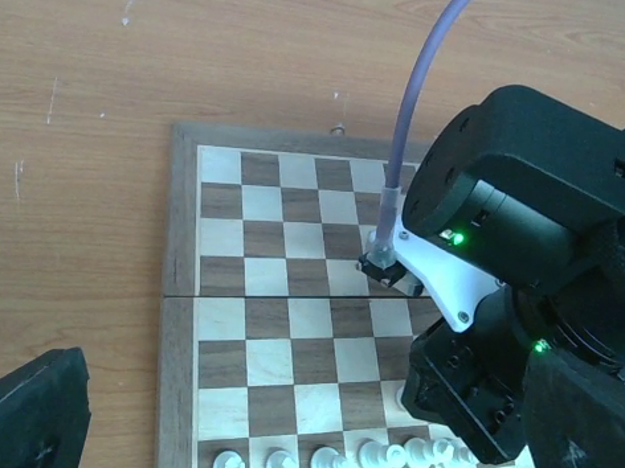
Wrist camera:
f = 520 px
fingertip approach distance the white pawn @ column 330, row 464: 5.6 inches
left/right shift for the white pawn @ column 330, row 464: 0.6 inches right
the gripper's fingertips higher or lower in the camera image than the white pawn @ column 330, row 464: higher
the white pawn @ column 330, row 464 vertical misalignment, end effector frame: 8.2 inches down
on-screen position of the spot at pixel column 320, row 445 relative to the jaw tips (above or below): below
